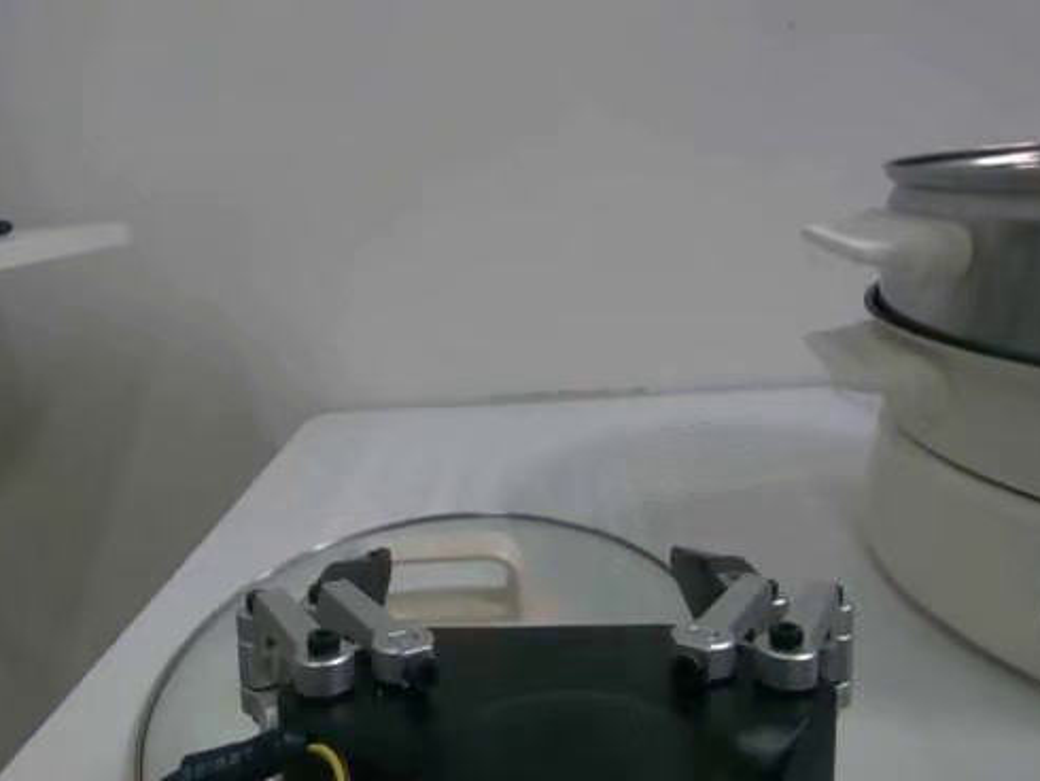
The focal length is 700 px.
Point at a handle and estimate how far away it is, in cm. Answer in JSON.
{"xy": [884, 240], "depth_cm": 29.4}
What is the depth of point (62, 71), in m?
0.634
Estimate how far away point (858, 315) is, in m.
0.660
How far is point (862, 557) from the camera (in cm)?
40.9
